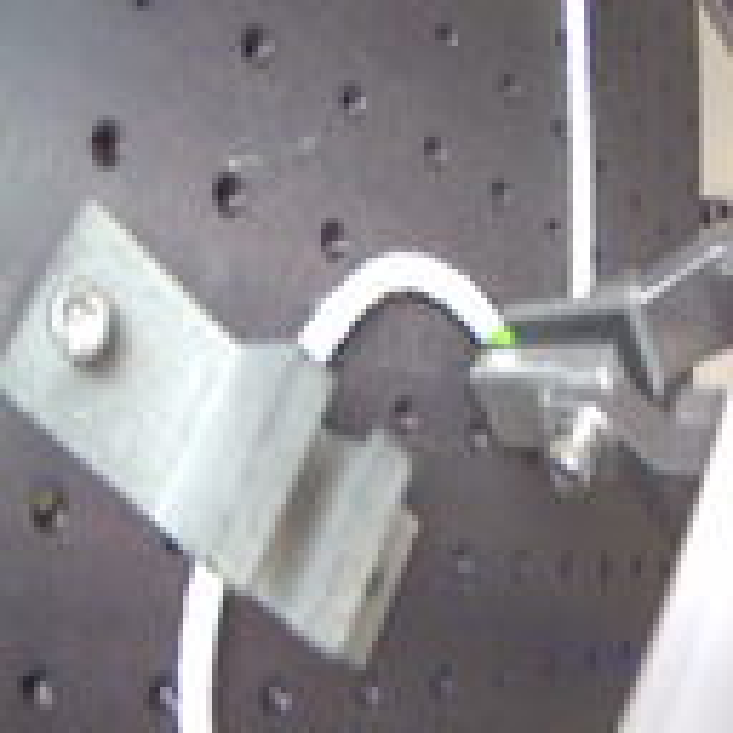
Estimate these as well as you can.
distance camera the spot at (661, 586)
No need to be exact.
22 cm
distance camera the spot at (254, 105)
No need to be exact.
11 cm
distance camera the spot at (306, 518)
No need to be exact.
11 cm
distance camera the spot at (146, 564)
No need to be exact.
10 cm
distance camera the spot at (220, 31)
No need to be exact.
11 cm
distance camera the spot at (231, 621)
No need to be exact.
11 cm
